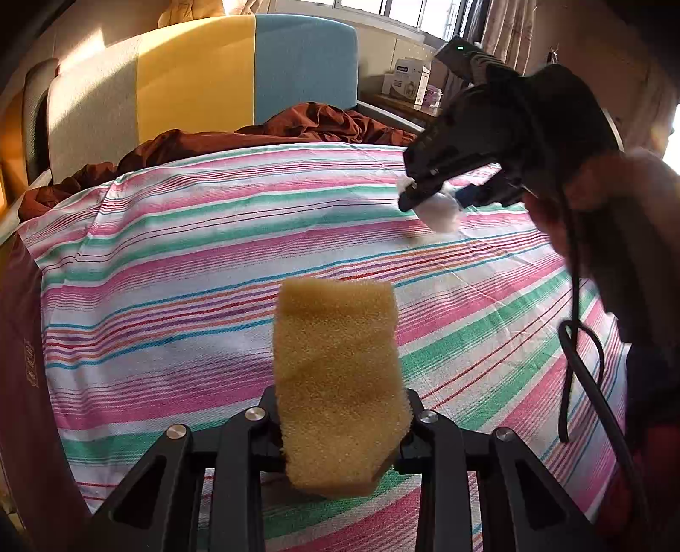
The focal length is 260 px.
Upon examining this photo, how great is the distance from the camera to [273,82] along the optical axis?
65.7 cm

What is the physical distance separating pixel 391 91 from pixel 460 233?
1.181m

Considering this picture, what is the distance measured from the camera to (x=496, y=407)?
0.117 meters

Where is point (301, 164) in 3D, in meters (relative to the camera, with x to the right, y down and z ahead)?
(-0.046, -0.135, 0.295)

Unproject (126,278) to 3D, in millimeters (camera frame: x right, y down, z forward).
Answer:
(-149, -2, 139)

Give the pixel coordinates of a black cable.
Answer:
[575, 340]

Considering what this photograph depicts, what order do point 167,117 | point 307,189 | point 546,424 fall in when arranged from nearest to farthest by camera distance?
point 546,424, point 307,189, point 167,117

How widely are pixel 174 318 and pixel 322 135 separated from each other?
0.495 meters

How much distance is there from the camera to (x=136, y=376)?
0.097m

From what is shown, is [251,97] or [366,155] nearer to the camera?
[366,155]

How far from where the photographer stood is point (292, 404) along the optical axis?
0.228ft

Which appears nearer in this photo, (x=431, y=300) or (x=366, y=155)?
(x=431, y=300)

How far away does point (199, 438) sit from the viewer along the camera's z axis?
0.204ft

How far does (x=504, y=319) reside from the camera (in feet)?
0.556

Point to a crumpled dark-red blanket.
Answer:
(264, 131)

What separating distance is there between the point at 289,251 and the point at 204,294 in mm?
66

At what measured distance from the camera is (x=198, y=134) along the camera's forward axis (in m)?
0.300

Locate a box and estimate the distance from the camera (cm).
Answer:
(407, 82), 95.0 cm

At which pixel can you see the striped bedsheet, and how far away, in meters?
[191, 263], 0.158 meters

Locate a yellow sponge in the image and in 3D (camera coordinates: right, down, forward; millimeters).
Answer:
(338, 383), at (0, 32, 74)

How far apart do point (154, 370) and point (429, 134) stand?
19.2cm

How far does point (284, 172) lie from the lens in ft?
0.905
